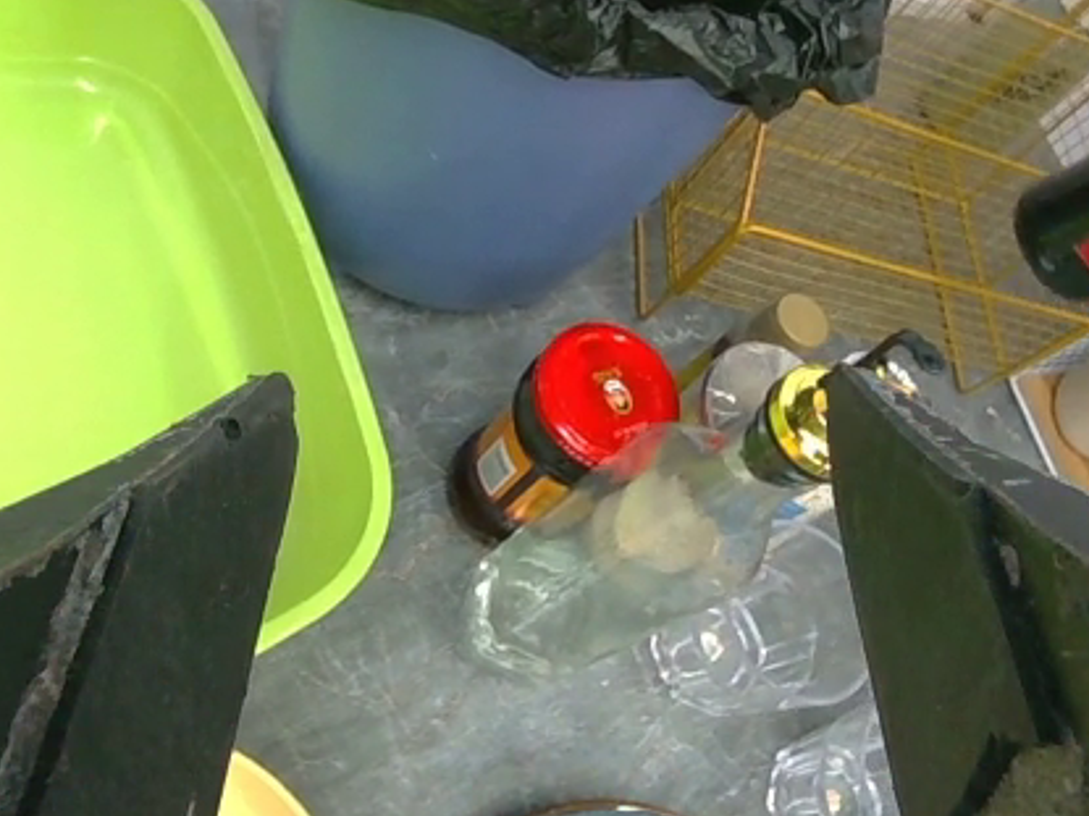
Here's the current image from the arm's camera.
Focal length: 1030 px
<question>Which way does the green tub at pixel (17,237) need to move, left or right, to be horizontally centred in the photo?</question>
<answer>right</answer>
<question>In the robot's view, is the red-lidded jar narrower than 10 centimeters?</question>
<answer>yes</answer>
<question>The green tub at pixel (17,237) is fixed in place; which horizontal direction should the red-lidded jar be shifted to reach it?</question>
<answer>left</answer>
